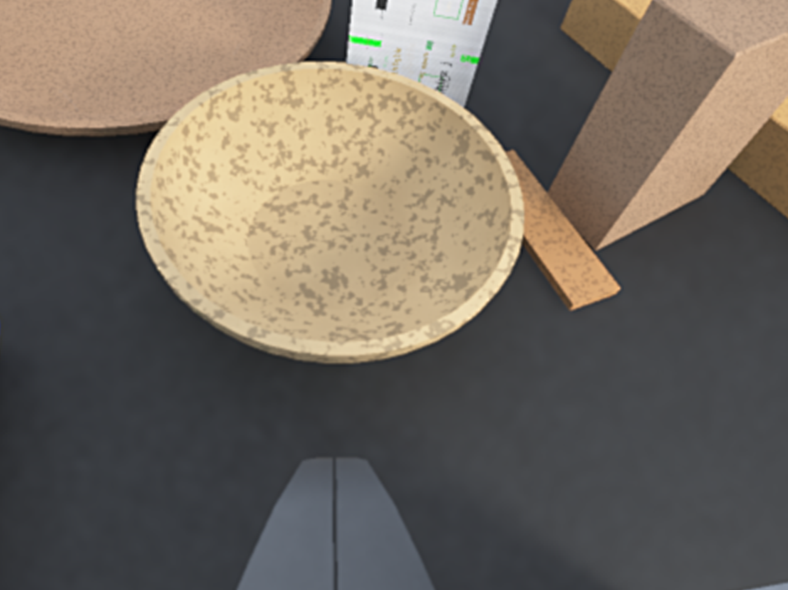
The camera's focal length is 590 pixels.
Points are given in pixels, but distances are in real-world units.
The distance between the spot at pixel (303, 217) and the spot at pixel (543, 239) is 10.3 cm.
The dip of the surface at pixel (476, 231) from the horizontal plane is 47 deg.
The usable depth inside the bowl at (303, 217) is 3.5 cm.
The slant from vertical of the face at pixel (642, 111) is 0 deg.
